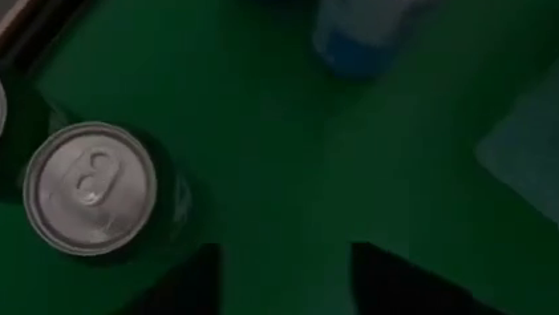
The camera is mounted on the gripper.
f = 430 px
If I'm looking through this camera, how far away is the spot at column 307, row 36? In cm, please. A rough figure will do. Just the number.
32

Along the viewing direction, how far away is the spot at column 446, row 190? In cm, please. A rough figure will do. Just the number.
31

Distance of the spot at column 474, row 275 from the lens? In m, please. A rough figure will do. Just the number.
0.30

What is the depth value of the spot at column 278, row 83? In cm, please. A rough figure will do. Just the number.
32

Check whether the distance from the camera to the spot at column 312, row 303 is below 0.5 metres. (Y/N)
Y

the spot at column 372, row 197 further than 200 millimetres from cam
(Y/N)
Y

